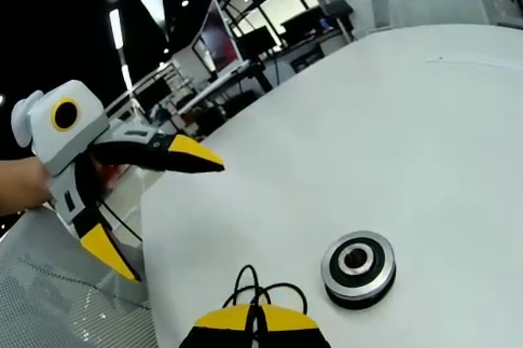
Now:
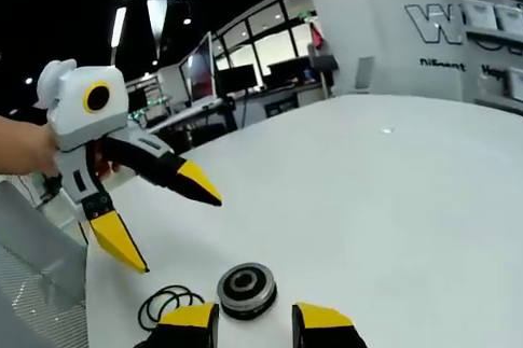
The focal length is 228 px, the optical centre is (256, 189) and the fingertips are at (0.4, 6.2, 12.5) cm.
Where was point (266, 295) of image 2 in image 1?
[387, 275]
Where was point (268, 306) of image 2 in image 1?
[388, 288]
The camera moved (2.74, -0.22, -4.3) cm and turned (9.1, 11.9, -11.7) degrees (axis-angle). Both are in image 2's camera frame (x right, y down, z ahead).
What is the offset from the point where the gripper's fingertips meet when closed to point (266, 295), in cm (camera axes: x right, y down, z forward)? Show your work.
In image 1: (387, 275)
Lens distortion: too large to triangulate
Depth by eye ≈ 13.9 cm
Right of the camera ≈ 0.7 cm
Down from the camera ≈ 7.0 cm
From the fingertips = (right, down, depth) - fingertips = (0.7, 7.0, 13.9) - (0.4, 6.2, 12.5) = (0.3, 0.8, 1.4) cm
Between the fingers? maybe
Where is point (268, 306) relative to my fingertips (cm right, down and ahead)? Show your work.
In image 1: (388, 288)
Lens distortion: too large to triangulate
Depth by eye ≈ 14.1 cm
Right of the camera ≈ 0.9 cm
Down from the camera ≈ 7.9 cm
From the fingertips = (right, down, depth) - fingertips = (0.9, 7.9, 14.1) - (0.4, 6.2, 12.5) = (0.5, 1.7, 1.6) cm
Between the fingers? no
